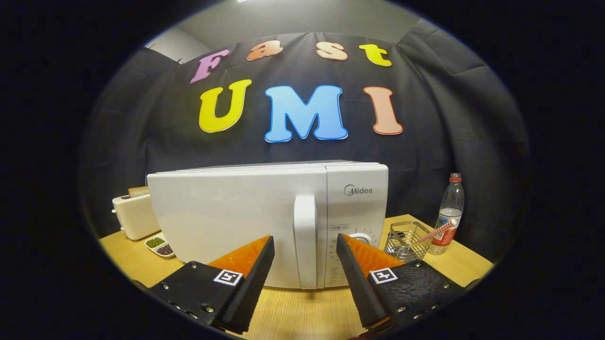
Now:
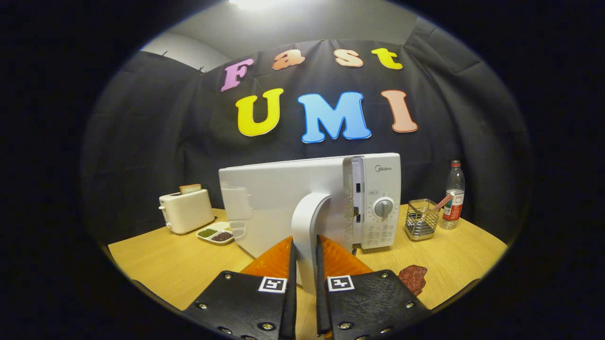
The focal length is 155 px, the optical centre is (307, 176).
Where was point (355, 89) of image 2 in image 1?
[334, 83]
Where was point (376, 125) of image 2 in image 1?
[355, 125]
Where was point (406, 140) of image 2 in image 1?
[388, 143]
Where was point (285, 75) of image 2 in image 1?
[257, 66]
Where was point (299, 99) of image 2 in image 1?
[267, 91]
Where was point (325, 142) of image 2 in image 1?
[292, 142]
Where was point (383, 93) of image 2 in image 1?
[365, 89]
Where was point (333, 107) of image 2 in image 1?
[306, 102]
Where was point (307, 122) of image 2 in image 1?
[273, 118]
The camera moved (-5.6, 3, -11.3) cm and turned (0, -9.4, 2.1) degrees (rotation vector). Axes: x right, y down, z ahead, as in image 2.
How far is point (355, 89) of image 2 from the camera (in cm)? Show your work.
Same point in image 1: (334, 83)
Lens distortion: too large to triangulate
Depth by eye: about 68.3 cm
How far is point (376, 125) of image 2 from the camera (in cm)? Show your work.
Same point in image 1: (355, 125)
Lens distortion: too large to triangulate
Depth by eye: about 67.6 cm
